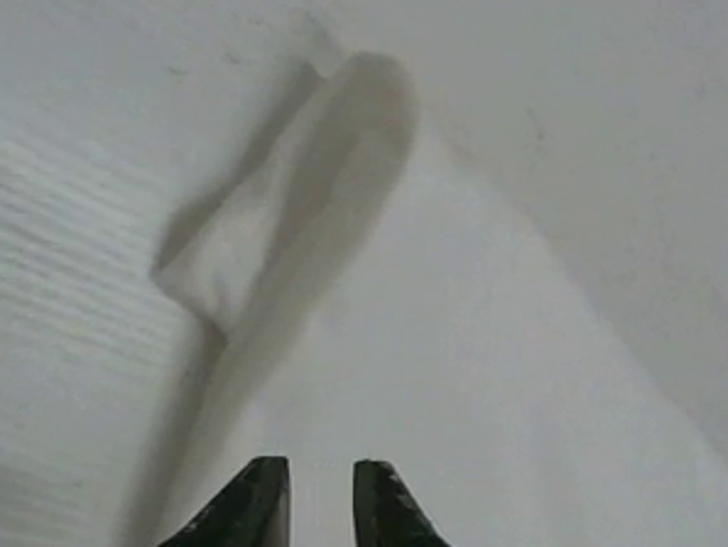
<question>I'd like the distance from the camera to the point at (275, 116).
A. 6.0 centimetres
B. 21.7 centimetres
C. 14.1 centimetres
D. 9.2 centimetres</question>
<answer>B</answer>
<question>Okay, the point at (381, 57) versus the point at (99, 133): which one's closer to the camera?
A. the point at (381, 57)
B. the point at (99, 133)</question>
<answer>B</answer>
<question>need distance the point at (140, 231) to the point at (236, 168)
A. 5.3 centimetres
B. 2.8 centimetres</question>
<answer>B</answer>
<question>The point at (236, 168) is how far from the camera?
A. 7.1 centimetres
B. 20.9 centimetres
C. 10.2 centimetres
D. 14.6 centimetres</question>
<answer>B</answer>
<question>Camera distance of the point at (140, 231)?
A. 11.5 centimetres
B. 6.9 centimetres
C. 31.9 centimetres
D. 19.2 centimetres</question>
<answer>D</answer>
